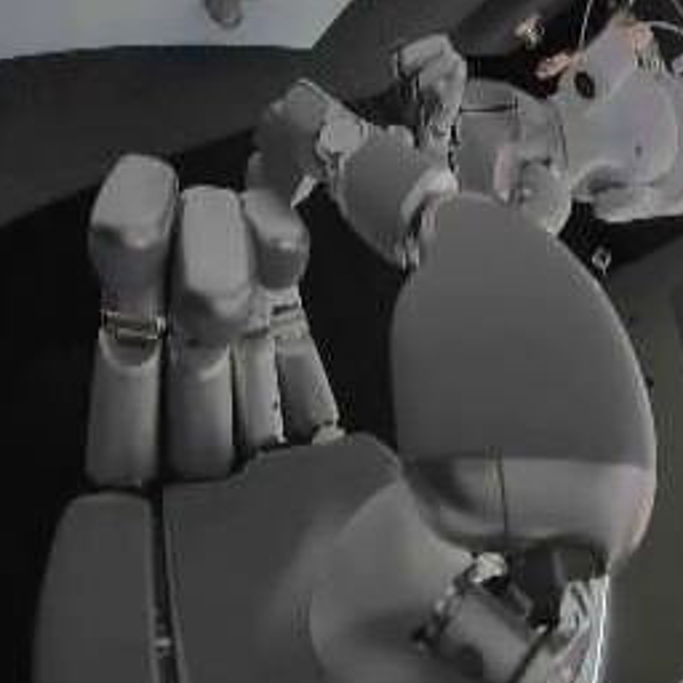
> For this image, is the spot at pixel column 417, row 4 less than 6 inches away from the camera? Reply YES or NO.
NO.
> How far back from the lens is the spot at pixel column 92, row 129?
Approximately 7.7 inches.
> Give me the range from the camera to the spot at pixel column 380, row 73.
Approximately 21.3 inches.
> If I drew a straight line from the spot at pixel column 417, row 4 to the spot at pixel column 92, row 129, how long would it be?
Approximately 15.7 inches.
> Let me know how far beyond the spot at pixel column 97, row 17 the spot at pixel column 337, row 54 sits along the viewing direction.
Approximately 9.8 inches.
> What is the distance between the camera and the spot at pixel column 182, row 30?
Approximately 6.8 inches.
> I want to know how far the spot at pixel column 350, row 14 is from the camera.
Approximately 11.6 inches.
> Please determine how far apart the spot at pixel column 97, row 17 and the spot at pixel column 337, row 54 are.
Approximately 12.4 inches.
